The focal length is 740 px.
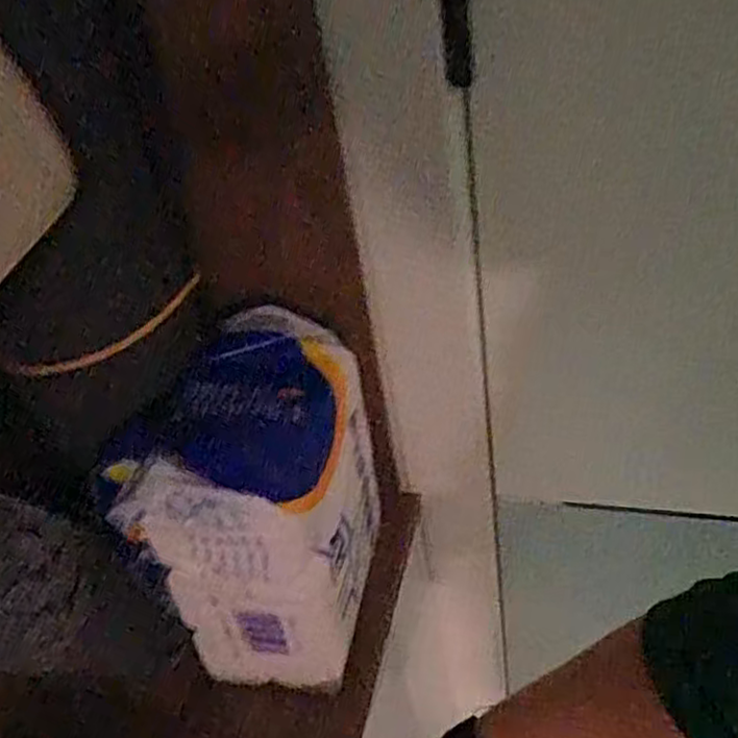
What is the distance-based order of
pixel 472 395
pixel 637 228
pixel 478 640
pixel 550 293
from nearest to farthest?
pixel 637 228 < pixel 550 293 < pixel 472 395 < pixel 478 640

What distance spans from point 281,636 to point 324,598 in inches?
1.78

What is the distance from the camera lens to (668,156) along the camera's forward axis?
16.33 inches

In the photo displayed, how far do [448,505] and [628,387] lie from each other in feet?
0.66

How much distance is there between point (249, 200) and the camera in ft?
1.63

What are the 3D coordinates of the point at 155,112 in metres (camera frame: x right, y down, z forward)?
(-0.132, -0.159, 0.459)

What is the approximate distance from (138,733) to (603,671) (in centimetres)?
32.0

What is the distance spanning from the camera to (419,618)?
76.5cm

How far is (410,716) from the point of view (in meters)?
0.80

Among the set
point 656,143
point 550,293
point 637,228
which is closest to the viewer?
point 656,143

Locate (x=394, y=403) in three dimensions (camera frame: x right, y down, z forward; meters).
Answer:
(0.022, 0.030, 0.637)

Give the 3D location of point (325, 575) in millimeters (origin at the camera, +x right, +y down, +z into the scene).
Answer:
(-28, 136, 485)

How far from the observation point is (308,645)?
1.675ft

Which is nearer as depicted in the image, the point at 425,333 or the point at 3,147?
the point at 3,147

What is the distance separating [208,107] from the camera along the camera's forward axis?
44.5 centimetres

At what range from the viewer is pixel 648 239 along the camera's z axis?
0.49 metres

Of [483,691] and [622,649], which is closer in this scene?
[622,649]

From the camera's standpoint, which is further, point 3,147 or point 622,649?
point 622,649

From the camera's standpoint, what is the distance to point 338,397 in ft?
1.75

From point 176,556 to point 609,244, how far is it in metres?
0.35

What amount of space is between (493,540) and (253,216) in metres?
0.39

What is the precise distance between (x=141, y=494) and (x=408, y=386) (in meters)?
0.26

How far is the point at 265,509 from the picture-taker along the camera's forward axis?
0.42 metres
